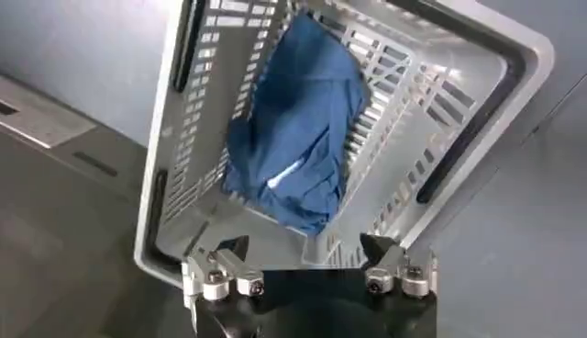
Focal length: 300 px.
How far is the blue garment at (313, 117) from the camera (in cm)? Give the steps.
Real span ≈ 27.3 cm
Edge pixels: (260, 206), (350, 56)
Apparent span = √((350 − 260)² + (206 − 56)²) = 175 px
Depth = focal length × real span / apparent span = 300 × 27.3 / 175 = 46.8 cm
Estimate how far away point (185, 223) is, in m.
0.44
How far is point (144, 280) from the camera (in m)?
0.40
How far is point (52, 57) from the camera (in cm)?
50.4
